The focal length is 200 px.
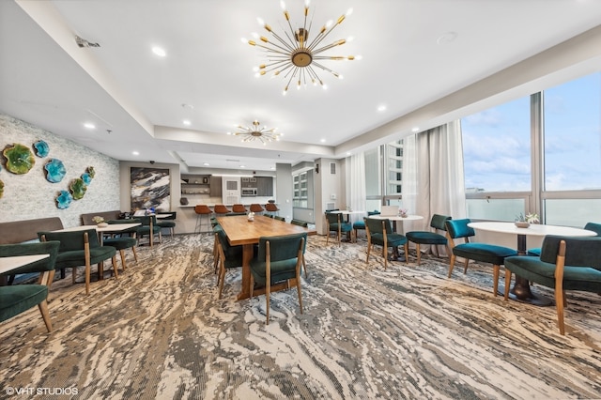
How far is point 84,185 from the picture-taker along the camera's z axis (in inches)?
182

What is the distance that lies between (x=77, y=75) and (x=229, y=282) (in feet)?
9.90

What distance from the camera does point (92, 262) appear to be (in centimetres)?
271

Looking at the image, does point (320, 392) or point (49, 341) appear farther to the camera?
point (49, 341)

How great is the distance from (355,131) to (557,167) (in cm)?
337

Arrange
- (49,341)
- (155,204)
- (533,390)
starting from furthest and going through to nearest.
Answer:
(155,204)
(49,341)
(533,390)

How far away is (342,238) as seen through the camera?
6137 mm

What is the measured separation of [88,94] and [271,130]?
8.88ft

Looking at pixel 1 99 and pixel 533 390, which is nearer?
pixel 533 390

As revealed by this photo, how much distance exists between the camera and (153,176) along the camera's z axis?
6.75m

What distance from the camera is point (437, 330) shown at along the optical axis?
1847mm

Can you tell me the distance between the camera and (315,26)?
79.6 inches

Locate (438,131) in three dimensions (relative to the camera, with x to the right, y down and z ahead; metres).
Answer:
(2.81, -1.39, 4.11)

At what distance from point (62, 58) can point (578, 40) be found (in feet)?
17.0

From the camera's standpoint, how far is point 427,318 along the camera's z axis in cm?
202

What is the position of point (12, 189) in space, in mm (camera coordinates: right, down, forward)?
(-4478, -168, 3131)

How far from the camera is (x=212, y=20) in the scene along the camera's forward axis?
6.17 ft

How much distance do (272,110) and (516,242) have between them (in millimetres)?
4626

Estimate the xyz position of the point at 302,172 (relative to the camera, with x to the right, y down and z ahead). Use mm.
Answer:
(100, -1185, 8609)

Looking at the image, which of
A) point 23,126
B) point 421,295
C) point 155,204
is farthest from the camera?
point 155,204

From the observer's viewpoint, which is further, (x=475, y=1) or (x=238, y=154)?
(x=238, y=154)

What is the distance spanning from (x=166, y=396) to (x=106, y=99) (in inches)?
136

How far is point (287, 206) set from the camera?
8.79 m
